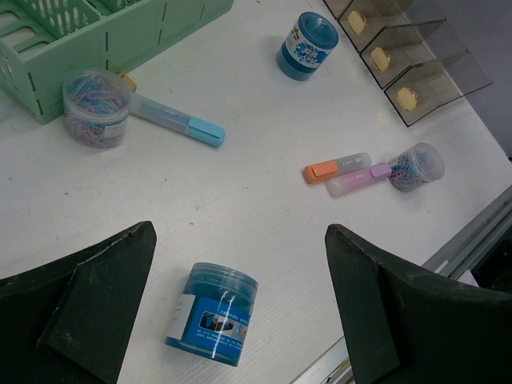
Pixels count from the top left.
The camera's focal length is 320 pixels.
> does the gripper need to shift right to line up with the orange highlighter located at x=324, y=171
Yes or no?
Yes
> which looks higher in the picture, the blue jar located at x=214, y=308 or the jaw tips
The jaw tips
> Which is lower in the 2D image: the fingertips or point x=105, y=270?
Point x=105, y=270
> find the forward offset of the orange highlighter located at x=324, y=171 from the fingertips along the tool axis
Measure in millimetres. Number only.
202
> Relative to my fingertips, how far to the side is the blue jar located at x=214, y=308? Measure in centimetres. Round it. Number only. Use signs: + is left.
+2
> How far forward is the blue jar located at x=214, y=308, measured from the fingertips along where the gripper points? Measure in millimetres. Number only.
7
